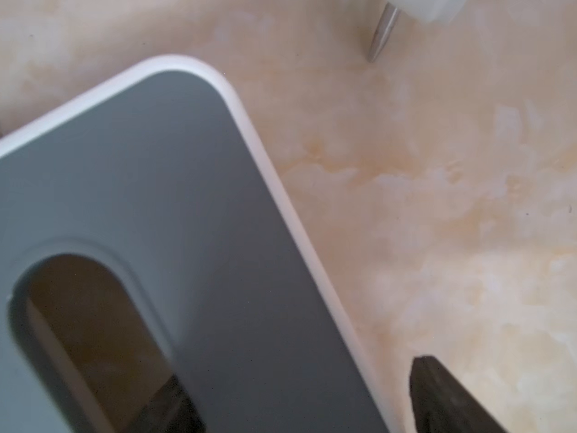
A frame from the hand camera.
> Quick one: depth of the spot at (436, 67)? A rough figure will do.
129 mm
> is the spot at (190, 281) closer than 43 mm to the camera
no
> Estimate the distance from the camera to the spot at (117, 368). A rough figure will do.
141 mm
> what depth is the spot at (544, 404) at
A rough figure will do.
141 mm
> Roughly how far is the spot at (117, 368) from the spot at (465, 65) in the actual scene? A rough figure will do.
196 mm
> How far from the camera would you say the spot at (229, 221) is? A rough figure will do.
80 mm
